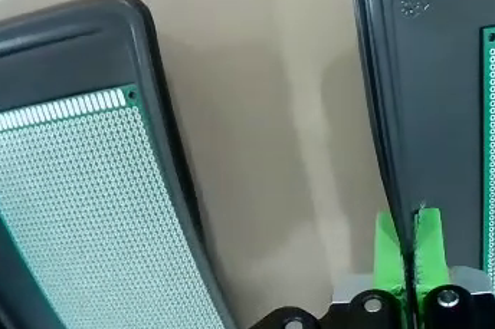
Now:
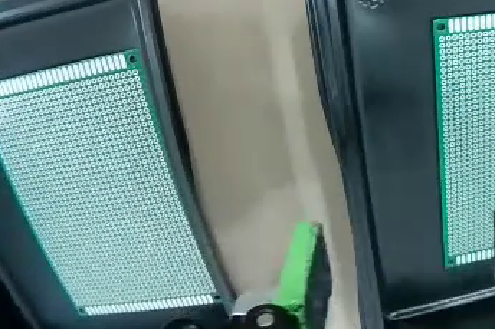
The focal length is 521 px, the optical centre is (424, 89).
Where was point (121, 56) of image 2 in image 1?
[119, 92]
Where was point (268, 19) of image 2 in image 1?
[284, 49]
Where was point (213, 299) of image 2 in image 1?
out of view
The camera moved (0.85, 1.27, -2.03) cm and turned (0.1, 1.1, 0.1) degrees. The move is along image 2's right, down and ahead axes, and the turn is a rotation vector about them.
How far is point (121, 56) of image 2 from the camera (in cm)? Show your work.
Same point in image 1: (119, 92)
Lens distortion: too large to triangulate
Depth ≈ 16.4 cm
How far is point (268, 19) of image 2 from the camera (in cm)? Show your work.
Same point in image 1: (284, 49)
Lens distortion: too large to triangulate
Depth ≈ 17.7 cm
